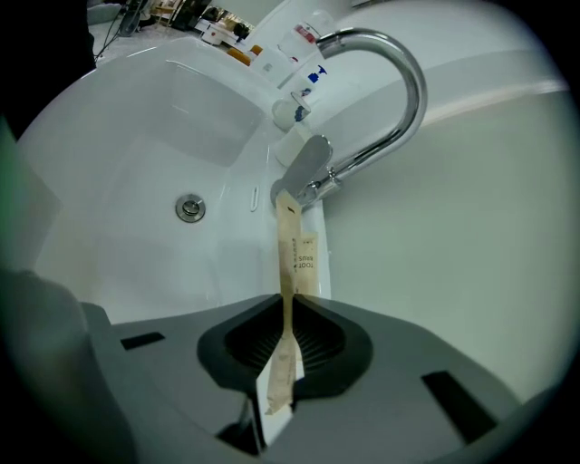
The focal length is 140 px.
Camera-to-point at (x=229, y=130) range? Give it in cm.
=> 31.6 cm
What's the straight distance from the point at (x=187, y=258) over to the point at (x=376, y=170)? Give it in cm.
=> 53.1 cm
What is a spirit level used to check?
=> Whether a surface is level or plumb
depth of the faucet at pixel (x=312, y=168)
Give it in cm.
=> 12.8 cm
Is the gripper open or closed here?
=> The gripper is closed around a slim beige packet.
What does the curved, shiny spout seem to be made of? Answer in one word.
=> Metal
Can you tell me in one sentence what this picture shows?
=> A gripper holds a slim beige paper packet over a white sink, with a curved chrome tap and some toiletry bottles along the edge.
